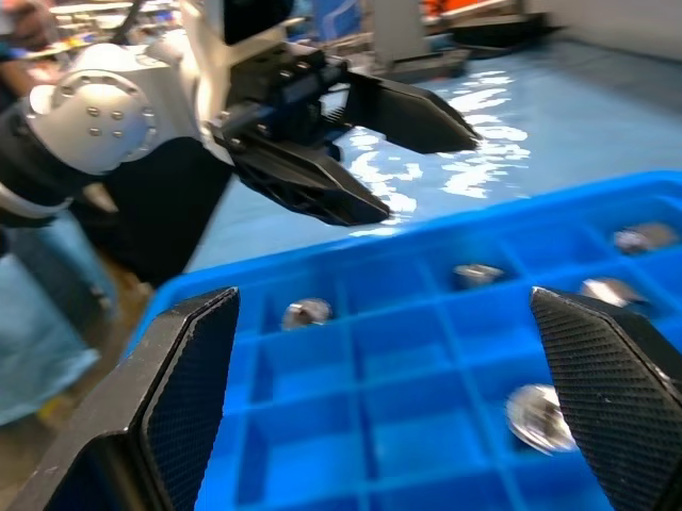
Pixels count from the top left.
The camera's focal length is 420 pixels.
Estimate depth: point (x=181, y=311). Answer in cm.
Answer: 8.1
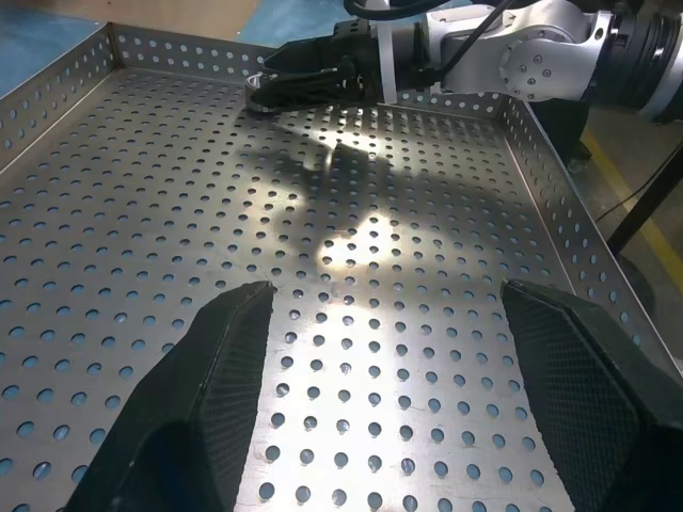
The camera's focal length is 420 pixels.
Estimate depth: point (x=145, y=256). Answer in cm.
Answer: 24.8
